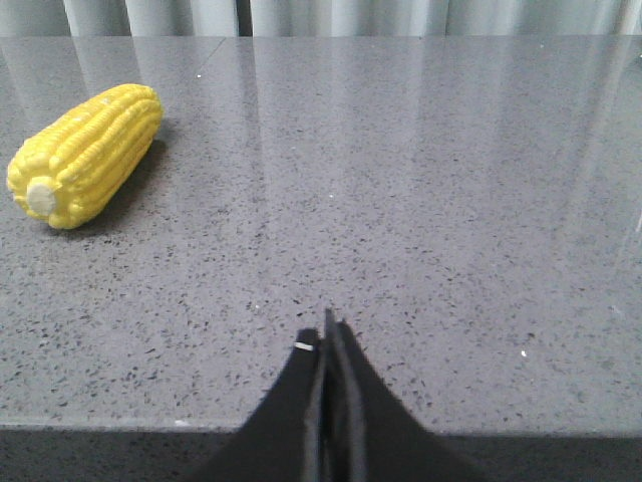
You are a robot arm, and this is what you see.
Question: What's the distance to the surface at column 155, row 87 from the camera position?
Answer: Around 50.0 centimeters.

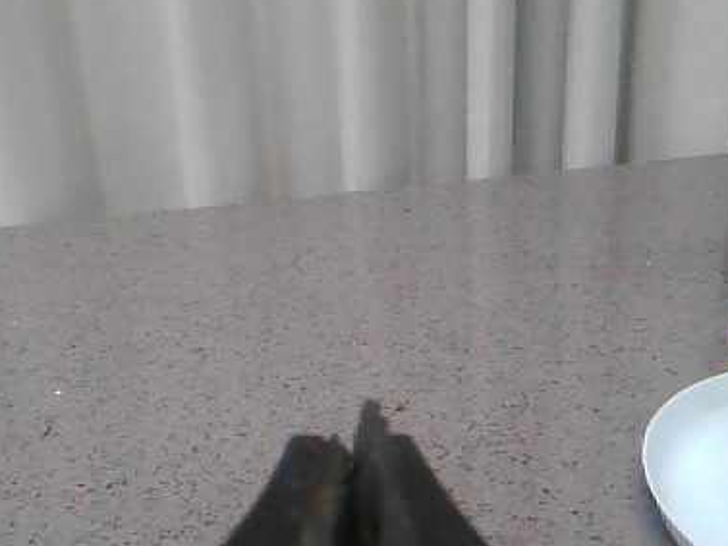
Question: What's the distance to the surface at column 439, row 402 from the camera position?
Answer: Around 49.4 centimeters.

